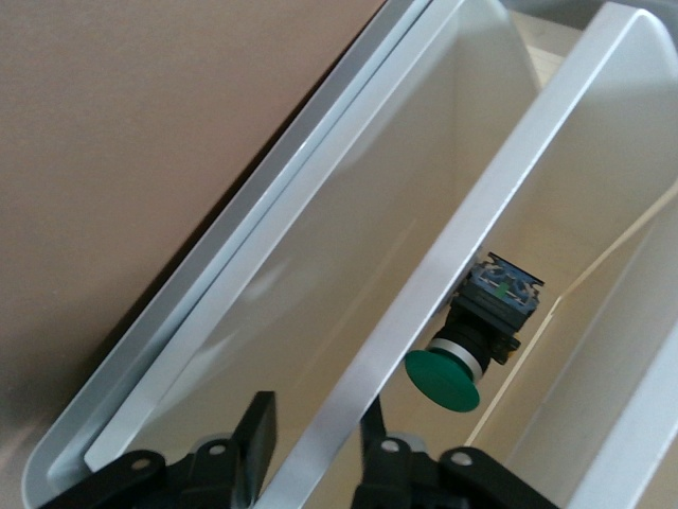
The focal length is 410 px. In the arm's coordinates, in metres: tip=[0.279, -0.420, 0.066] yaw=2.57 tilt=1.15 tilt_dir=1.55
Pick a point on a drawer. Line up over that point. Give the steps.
Drawer: pixel (466, 234)
Going straight down, the gripper lands at: (242, 347)
Gap right in the picture ≈ 0.065 m
Gap up in the picture ≈ 0.063 m
Picture right, in the arm's axes = (cos(yaw), sin(yaw)) = (cos(2.57), sin(2.57)) = (-0.841, 0.541)
Picture up, in the arm's axes = (-sin(yaw), cos(yaw)) = (-0.541, -0.841)
Move = gap right × picture right + gap up × picture up = 0.065 × (-0.841, 0.541) + 0.063 × (-0.541, -0.841) = (-0.089, -0.018) m
Goal = tip + move = (0.279, -0.420) + (-0.089, -0.018) = (0.190, -0.438) m
Length of the move = √((-0.089)² + (-0.018)²) = 0.091 m
Lined up before moving (within 0.02 m)? 0.091 ≥ 0.02, so no
